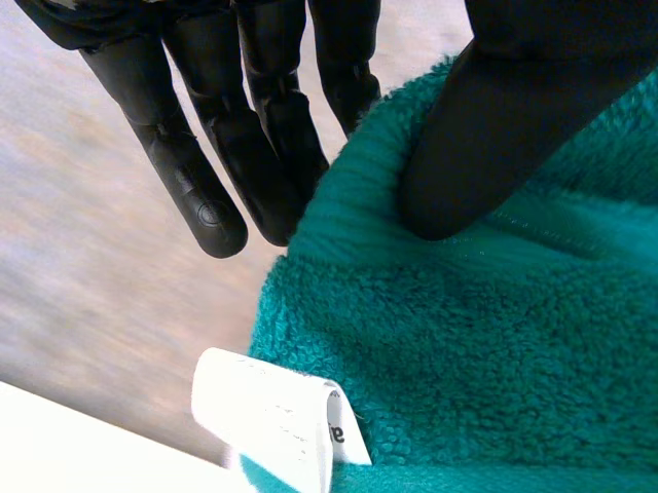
distance from camera to the surface at (x=188, y=377)?
22.4 inches
